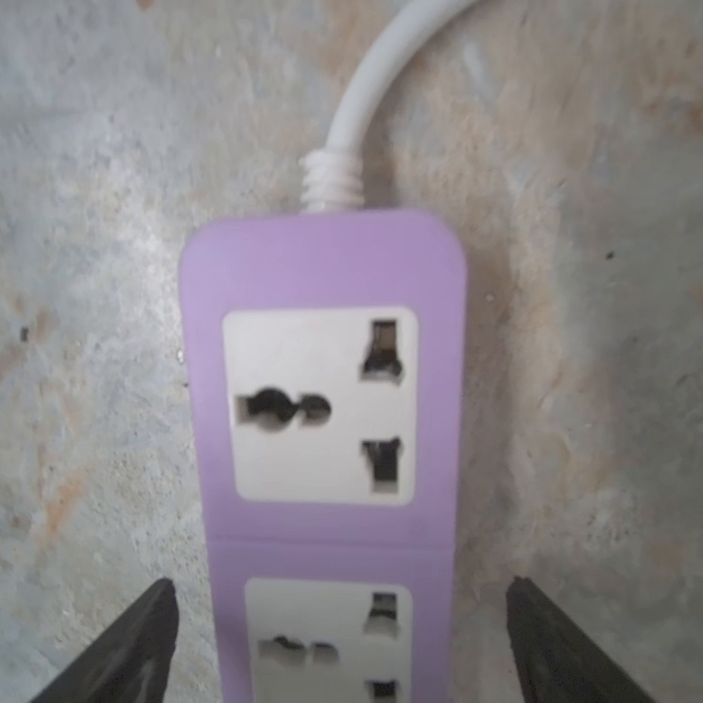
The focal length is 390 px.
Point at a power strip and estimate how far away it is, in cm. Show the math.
Pixel: (324, 303)
Endpoints: (197, 456), (457, 456)
Size in pixels = 457 − 197 = 260 px
Physical size ≈ 4.8 cm
Depth = focal length × physical size / size in pixels = 390 × 4.8 / 260 = 7.2 cm
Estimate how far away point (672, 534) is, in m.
0.105
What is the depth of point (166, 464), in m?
0.115
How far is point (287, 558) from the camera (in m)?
0.076
